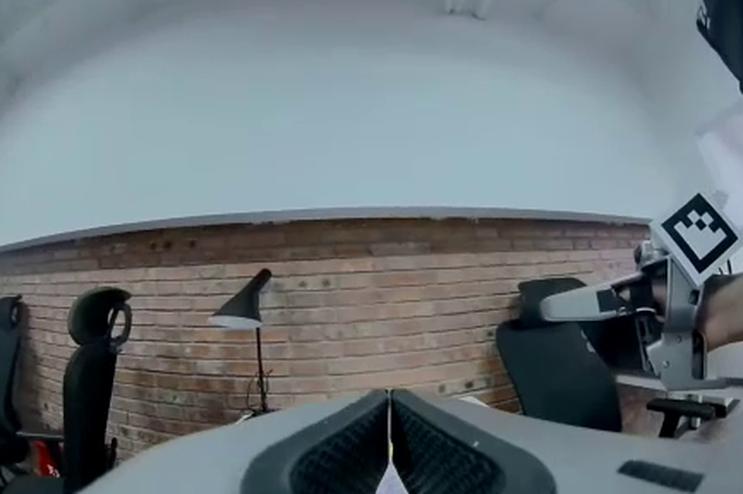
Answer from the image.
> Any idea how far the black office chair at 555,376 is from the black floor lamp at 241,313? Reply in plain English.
I'd say 102.5 centimeters.
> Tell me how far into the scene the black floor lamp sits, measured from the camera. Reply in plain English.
The depth is 59.8 centimeters.
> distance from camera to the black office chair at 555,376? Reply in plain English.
The depth is 78.7 centimeters.
